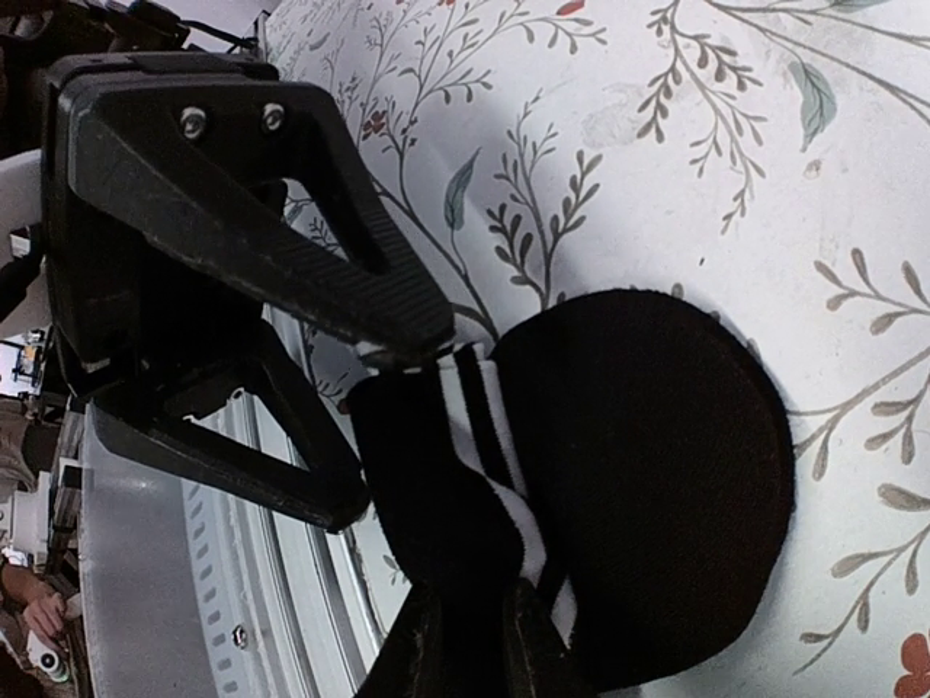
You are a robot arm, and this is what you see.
Prompt: how to center the jaws on the socks seen at column 640, row 464? left or right, up or down, how much
In meters, please.
Response: right: 0.032, up: 0.028

Prompt: How far is it, along the gripper's heading, from the fingertips to the socks seen at column 640, row 464? In meters, please. Leave out the unit.
Response: 0.010

